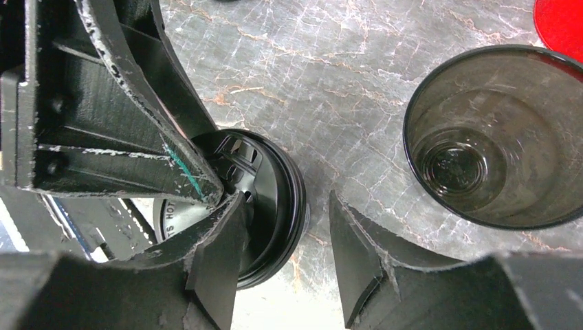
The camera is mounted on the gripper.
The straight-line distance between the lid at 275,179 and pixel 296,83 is 15.2 cm.
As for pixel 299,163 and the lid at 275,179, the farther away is pixel 299,163.
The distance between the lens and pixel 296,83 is 27.4 cm.
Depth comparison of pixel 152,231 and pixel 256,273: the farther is pixel 152,231.
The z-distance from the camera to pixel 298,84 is 27.3 cm.
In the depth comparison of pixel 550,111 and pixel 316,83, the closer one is pixel 550,111.
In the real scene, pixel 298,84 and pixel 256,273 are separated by 18.3 cm, point to point.
